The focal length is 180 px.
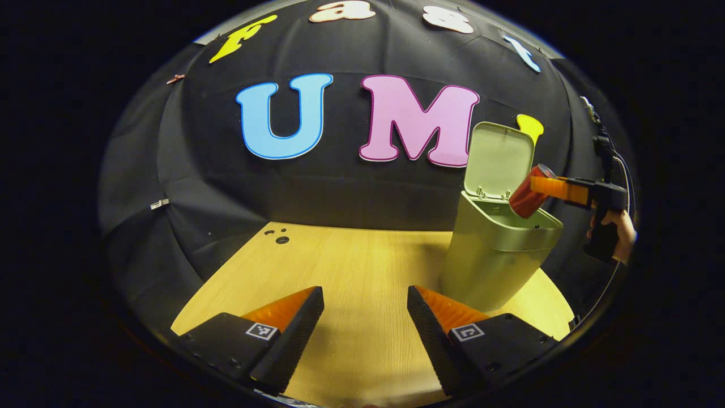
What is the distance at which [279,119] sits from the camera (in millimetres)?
445

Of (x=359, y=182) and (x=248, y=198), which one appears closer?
(x=359, y=182)

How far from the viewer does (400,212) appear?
609 mm

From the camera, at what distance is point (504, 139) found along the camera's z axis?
0.295 metres

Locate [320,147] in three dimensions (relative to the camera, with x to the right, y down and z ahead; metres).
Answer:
(-0.125, -0.206, 0.497)

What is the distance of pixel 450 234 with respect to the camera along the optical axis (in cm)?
66.7

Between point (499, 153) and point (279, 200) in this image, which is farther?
point (279, 200)

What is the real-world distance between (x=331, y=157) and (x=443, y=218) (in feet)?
1.470

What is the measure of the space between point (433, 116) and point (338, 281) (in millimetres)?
582

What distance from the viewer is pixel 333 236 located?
2.171 feet

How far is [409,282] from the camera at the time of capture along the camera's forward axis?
0.444 metres

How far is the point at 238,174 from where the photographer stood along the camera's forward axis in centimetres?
54.9

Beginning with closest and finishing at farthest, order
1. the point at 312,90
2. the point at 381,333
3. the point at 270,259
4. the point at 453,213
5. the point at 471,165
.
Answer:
the point at 381,333 < the point at 471,165 < the point at 312,90 < the point at 270,259 < the point at 453,213

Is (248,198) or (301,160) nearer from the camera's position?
(301,160)

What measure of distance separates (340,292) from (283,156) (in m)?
0.478

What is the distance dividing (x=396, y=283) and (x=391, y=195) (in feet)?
1.005

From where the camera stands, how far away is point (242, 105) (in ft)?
1.338

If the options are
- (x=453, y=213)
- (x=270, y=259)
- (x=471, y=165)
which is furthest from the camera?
(x=453, y=213)

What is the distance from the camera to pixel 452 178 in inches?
20.43

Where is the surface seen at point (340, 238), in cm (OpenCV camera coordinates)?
(-8.2, 12.3, 65.0)

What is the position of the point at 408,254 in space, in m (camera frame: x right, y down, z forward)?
(0.151, 0.168, 0.566)

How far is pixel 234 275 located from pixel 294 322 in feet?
1.656

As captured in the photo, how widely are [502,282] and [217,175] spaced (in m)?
0.962
